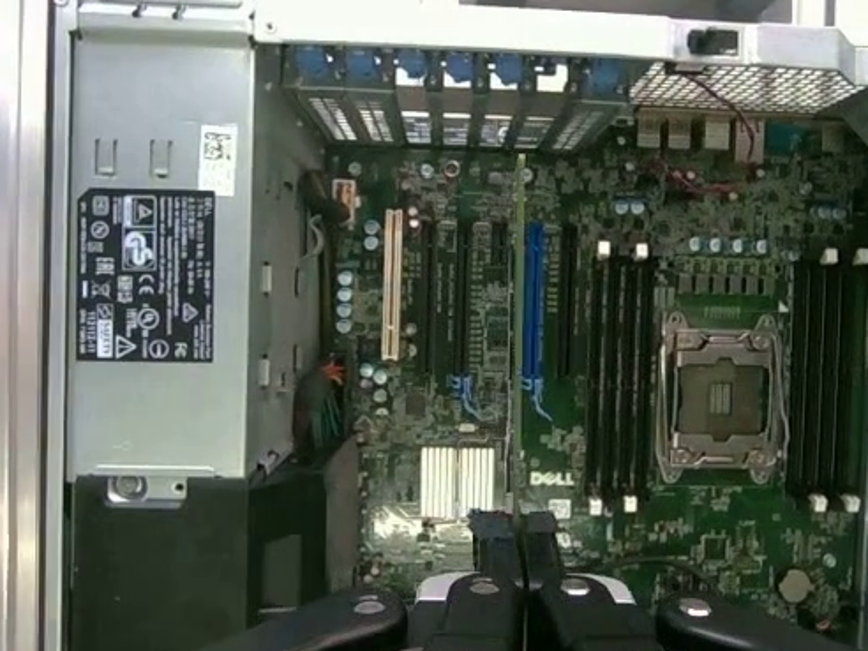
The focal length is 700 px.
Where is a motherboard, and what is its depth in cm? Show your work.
Position in the image: (595, 336)
Endpoints: (336, 350), (858, 372)
Span in the image = √((858 − 336)² + (372 − 350)²) = 522 px
Real span ≈ 31.5 cm
Depth = focal length × real span / span in the image = 700 × 31.5 / 522 = 42.2 cm
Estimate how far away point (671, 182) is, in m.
0.42
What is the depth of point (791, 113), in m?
0.38
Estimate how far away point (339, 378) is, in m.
0.38
